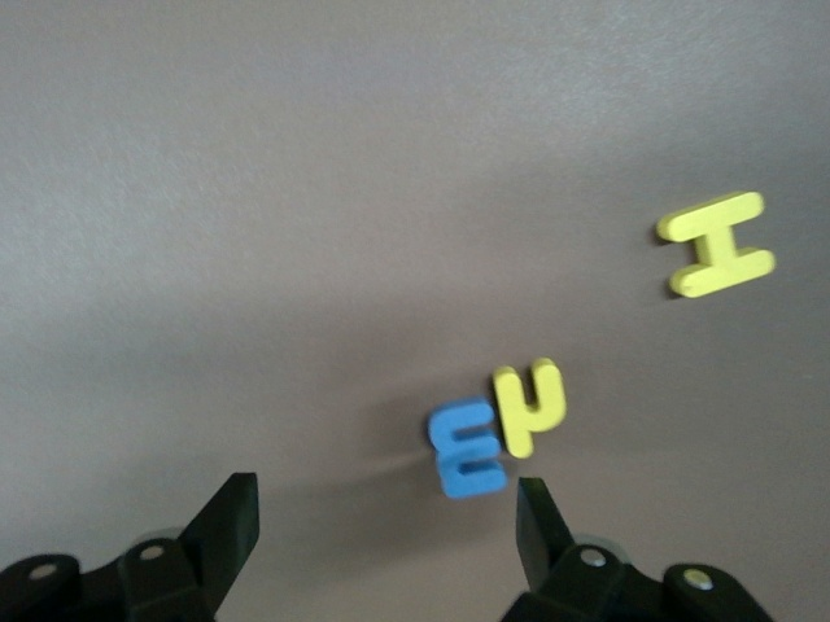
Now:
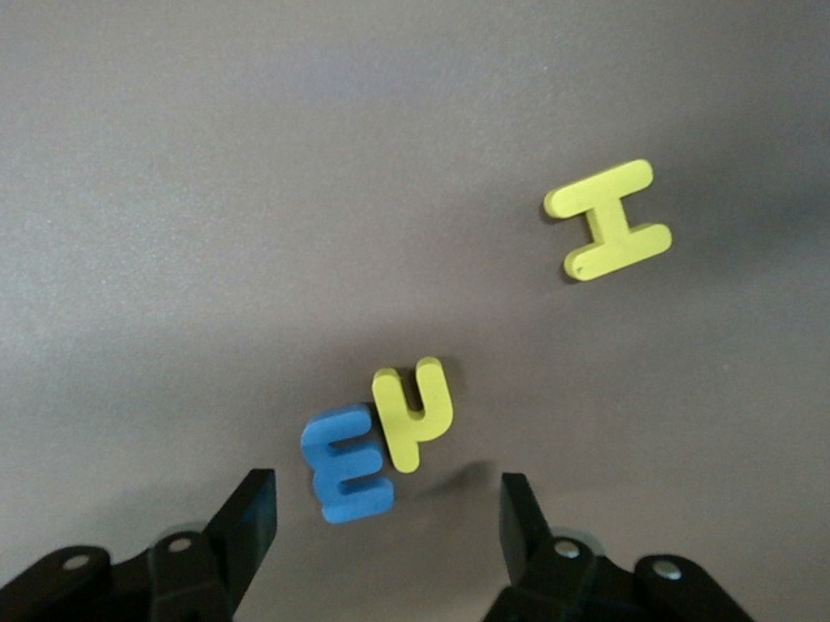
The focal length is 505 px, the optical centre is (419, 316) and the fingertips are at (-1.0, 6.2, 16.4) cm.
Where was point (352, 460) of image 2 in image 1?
[473, 445]
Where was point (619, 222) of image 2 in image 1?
[727, 247]
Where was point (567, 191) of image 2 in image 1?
[682, 218]
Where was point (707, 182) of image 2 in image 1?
[810, 212]
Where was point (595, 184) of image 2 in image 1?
[709, 213]
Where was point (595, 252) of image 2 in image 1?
[704, 273]
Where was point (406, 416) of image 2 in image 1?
[523, 409]
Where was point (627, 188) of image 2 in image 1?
[737, 217]
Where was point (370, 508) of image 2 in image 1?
[485, 487]
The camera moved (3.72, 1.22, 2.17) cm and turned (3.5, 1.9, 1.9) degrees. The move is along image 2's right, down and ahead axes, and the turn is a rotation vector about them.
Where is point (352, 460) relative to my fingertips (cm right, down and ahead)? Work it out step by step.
In image 1: (473, 445)
Lens distortion: small
Without the rotation = (473, 445) rotated by (-3.5, -1.9, -1.9) degrees = (462, 476)
Parallax in x = 462 − 352 = 110 px
Pixels from centre = 462 − 419 = 43 px
Depth = (focal length × move right − pixels from centre × move ahead) / parallax = (505 × 3.72 − 43 × 2.17) / 110 = (1878.6 − 93.31) / 110 = 1785.29 / 110 = 16.2 cm
Right of the camera = (x − centre x) × depth / focal length = (352 − 419) × 16.2 / 505 = -2.1 cm
Down from the camera = (y − centre y) × depth / focal length = (460 − 316) × 16.2 / 505 = 4.6 cm
Offset = (right, down, depth) − fingertips = (-2.1, 4.6, 16.2) − (-1.0, 6.2, 16.4) = (-1.1, -1.6, -0.2) cm
Between the fingers? maybe
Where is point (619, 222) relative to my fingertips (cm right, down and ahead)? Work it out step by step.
In image 1: (727, 247)
Lens distortion: small
Without the rotation = (727, 247) rotated by (-3.5, -1.9, -1.9) degrees = (701, 270)
Parallax in x = 701 − 619 = 82 px
Pixels from centre = 701 − 419 = 282 px
Depth = (focal length × move right − pixels from centre × move ahead) / parallax = (505 × 3.72 − 282 × 2.17) / 82 = (1878.6 − 611.94) / 82 = 1266.66 / 82 = 15.4 cm
Right of the camera = (x − centre x) × depth / focal length = (619 − 419) × 15.4 / 505 = 6.1 cm
Down from the camera = (y − centre y) × depth / focal length = (222 − 316) × 15.4 / 505 = -2.9 cm
Offset = (right, down, depth) − fingertips = (6.1, -2.9, 15.4) − (-1.0, 6.2, 16.4) = (7.1, -9.1, -1.0) cm
Between the fingers? no
